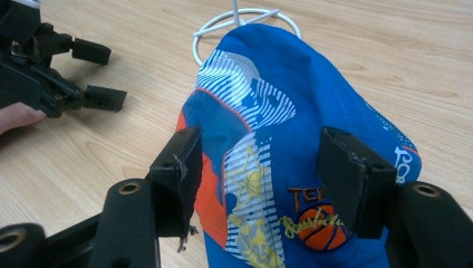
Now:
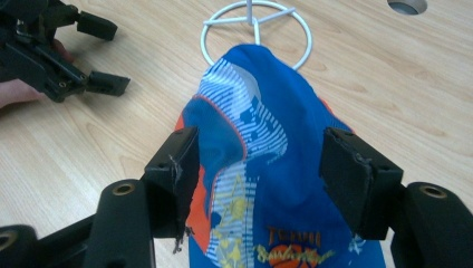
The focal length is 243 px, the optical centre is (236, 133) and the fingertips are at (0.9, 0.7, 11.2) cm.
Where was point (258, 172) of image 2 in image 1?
[269, 135]
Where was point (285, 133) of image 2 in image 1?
[291, 101]
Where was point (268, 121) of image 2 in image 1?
[271, 95]
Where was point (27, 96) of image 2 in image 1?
[25, 120]
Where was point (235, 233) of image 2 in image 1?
[256, 214]
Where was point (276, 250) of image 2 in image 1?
[304, 219]
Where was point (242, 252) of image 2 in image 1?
[266, 232]
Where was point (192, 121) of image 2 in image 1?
[193, 114]
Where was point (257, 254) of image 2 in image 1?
[283, 228]
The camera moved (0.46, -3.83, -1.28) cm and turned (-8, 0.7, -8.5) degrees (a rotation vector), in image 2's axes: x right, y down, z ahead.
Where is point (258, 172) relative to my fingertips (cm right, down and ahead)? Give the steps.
In image 1: (269, 135)
Lens distortion: small
Without the rotation = (269, 135) rotated by (8, -0.7, 8.5) degrees = (268, 106)
Disparity in y = 106 − 172 = -66 px
Pixels from centre = 106 − 133 = -27 px
Depth = (focal length × move down − pixels from centre × move ahead) ÷ disparity = (243 × (-3.83) − (-27) × (-1.28)) ÷ (-66) = (-930.69 − 34.56) ÷ (-66) = -965.25 ÷ (-66) = 14.6 cm
Right of the camera = (x − centre x) × depth ÷ focal length = (258 − 236) × 14.6 ÷ 243 = 1.3 cm
Down from the camera = (y − centre y) × depth ÷ focal length = (172 − 133) × 14.6 ÷ 243 = 2.3 cm
Offset = (right, down, depth) − fingertips = (1.3, 2.3, 14.6) − (0.9, 0.7, 11.2) = (0.4, 1.6, 3.4) cm
If I closed now, would that point be between the fingertips? no
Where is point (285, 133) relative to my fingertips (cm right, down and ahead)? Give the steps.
In image 1: (291, 101)
Lens distortion: small
Without the rotation = (291, 101) rotated by (8, -0.7, 8.5) degrees = (296, 74)
Disparity in y = 74 − 133 = -59 px
Pixels from centre = 74 − 133 = -59 px
Depth = (focal length × move down − pixels from centre × move ahead) ÷ disparity = (243 × (-3.83) − (-59) × (-1.28)) ÷ (-59) = (-930.69 − 75.52) ÷ (-59) = -1006.21 ÷ (-59) = 17.1 cm
Right of the camera = (x − centre x) × depth ÷ focal length = (285 − 236) × 17.1 ÷ 243 = 3.4 cm
Down from the camera = (y − centre y) × depth ÷ focal length = (133 − 133) × 17.1 ÷ 243 = 0.0 cm
Offset = (right, down, depth) − fingertips = (3.4, 0.0, 17.1) − (0.9, 0.7, 11.2) = (2.5, -0.7, 5.9) cm
If I closed now, would that point be between the fingertips? no
